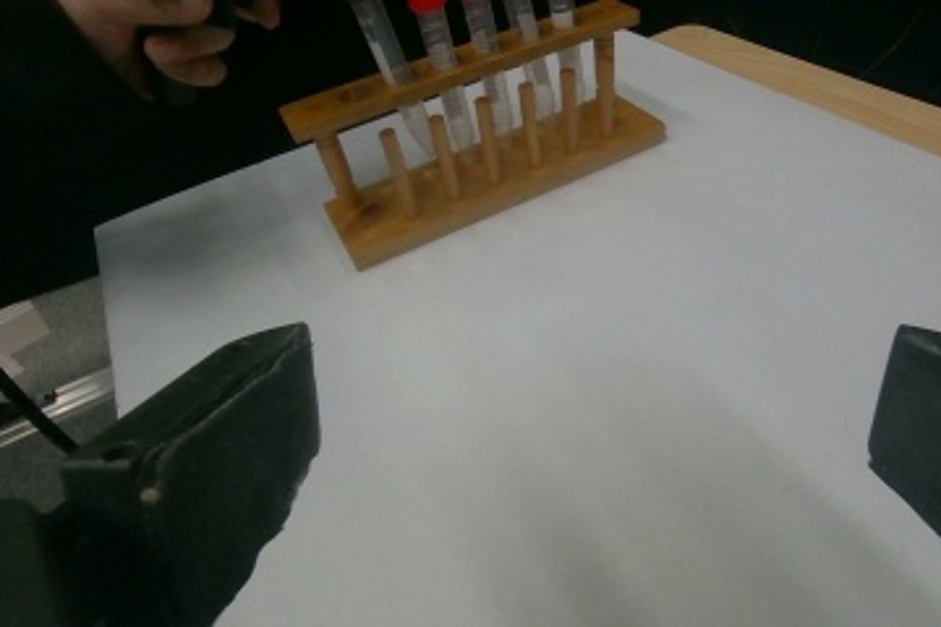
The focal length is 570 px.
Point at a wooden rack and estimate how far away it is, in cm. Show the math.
Pixel: (388, 215)
Edge pixels: (333, 184), (612, 67)
Apparent span = √((612 − 333)² + (184 − 67)²) = 303 px
Physical span ≈ 20.6 cm
Depth = focal length × physical span / apparent span = 570 × 20.6 / 303 = 38.8 cm
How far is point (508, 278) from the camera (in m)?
0.336
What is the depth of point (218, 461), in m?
0.064
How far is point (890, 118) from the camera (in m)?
0.445
